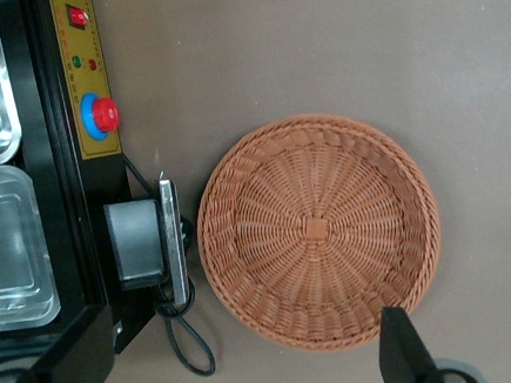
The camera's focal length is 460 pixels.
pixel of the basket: (318, 229)
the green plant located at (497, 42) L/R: no green plant in this image
